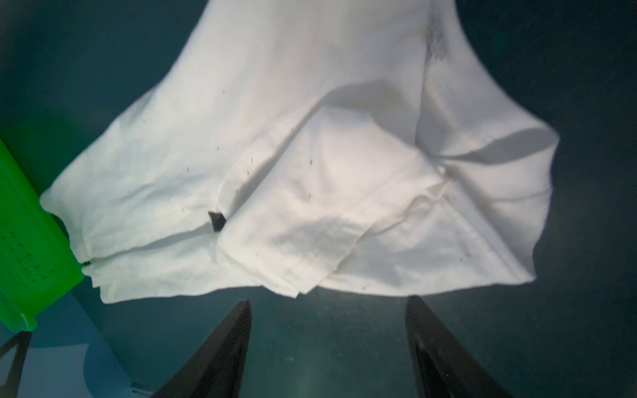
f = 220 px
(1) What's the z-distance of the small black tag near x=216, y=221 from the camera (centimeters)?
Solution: 24.0 centimeters
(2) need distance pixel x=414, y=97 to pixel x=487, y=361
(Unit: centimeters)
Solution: 19.8 centimeters
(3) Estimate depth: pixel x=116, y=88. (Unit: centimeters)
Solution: 23.8 centimeters
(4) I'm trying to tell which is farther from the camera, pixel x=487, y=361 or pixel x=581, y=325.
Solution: Pixel x=487, y=361
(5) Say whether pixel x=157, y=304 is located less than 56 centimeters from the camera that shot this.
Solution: Yes
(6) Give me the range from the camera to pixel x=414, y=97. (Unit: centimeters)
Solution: 13.5 centimeters
